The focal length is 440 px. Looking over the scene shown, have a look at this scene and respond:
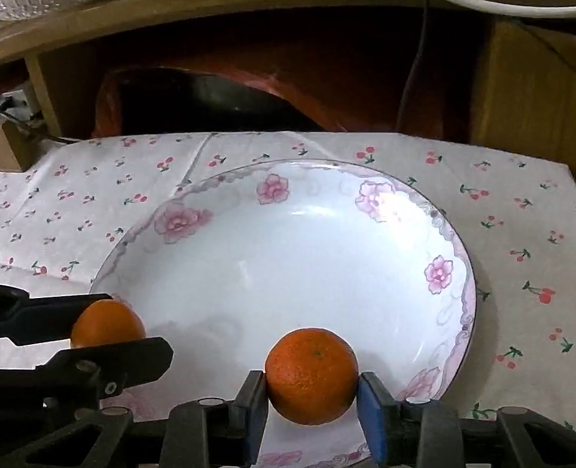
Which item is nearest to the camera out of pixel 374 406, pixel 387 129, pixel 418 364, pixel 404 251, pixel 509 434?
pixel 509 434

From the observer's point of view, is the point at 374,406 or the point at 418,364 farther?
the point at 418,364

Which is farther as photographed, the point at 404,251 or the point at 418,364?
the point at 404,251

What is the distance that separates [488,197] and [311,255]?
0.12m

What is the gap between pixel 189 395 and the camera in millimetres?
188

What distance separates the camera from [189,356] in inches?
8.13

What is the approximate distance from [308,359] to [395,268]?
0.325ft

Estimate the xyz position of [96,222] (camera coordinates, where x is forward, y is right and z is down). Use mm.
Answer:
(310, -143, -10)

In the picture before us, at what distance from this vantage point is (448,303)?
0.18m

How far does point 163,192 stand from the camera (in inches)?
12.73

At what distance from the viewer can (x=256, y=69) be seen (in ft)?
1.22

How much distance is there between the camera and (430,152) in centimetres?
30.4

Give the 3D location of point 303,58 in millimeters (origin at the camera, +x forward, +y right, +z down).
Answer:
(378, 12, -159)

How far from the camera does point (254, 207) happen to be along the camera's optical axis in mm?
264

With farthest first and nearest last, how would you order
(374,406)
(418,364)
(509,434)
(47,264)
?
1. (47,264)
2. (418,364)
3. (374,406)
4. (509,434)

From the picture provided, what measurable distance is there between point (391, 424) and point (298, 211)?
176mm

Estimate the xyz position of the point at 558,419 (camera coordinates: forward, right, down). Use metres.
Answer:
(0.155, 0.118, 0.079)

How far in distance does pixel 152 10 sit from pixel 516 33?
261 millimetres

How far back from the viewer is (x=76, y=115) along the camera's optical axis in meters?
0.43

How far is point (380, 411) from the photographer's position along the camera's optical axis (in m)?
0.10

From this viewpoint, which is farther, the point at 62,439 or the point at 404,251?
the point at 404,251

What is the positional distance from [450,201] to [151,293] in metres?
0.19

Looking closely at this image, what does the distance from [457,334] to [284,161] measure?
5.83 inches
